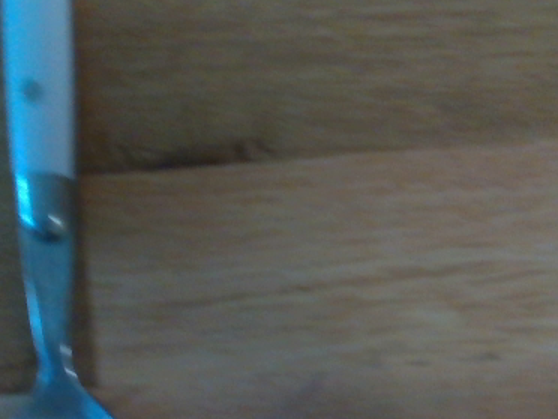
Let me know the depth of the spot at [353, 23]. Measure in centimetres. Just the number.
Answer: 23.2
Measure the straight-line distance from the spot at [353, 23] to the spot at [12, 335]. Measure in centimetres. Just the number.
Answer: 11.5
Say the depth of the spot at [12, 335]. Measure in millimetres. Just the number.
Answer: 222
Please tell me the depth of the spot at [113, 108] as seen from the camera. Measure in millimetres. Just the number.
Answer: 232
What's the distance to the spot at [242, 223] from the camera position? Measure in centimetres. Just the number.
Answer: 22.5
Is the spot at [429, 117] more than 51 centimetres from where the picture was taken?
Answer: No.
